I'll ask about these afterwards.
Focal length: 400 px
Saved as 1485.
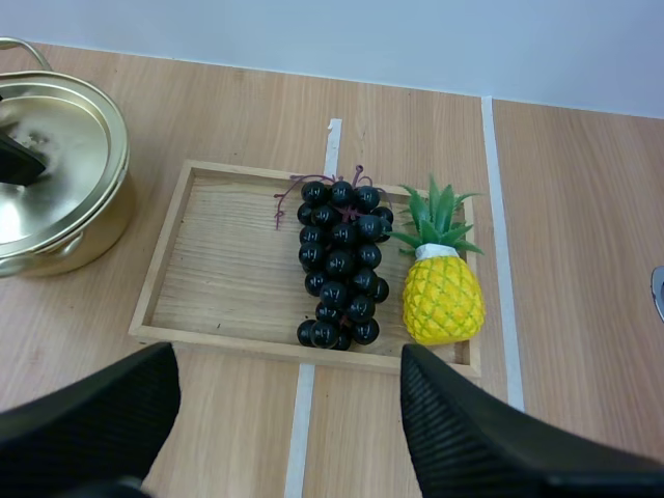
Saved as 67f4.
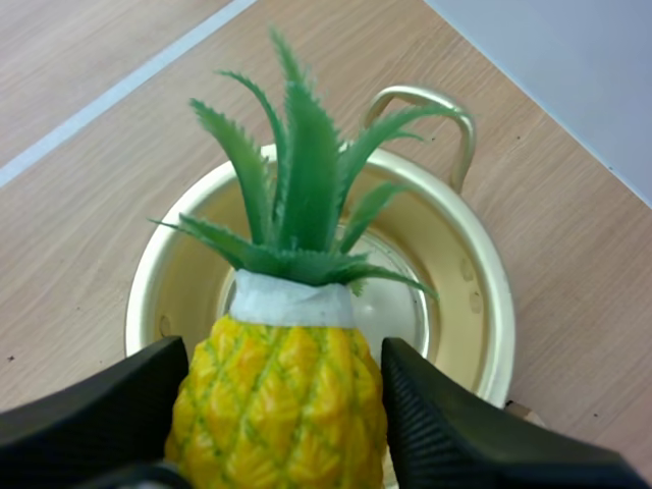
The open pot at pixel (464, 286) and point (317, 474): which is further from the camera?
the open pot at pixel (464, 286)
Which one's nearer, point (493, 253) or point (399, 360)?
point (399, 360)
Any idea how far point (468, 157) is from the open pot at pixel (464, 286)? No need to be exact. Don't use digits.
one hundred eleven millimetres
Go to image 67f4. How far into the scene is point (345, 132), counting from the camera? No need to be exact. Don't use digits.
two hundred sixty millimetres
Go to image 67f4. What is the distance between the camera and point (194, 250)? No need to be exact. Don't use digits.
one hundred ninety-one millimetres
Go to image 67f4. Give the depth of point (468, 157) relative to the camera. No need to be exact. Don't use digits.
two hundred fifty-three millimetres
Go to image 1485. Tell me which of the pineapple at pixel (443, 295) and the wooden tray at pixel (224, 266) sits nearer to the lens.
the pineapple
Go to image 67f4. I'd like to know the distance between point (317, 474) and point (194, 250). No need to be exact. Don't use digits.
one hundred thirty-six millimetres
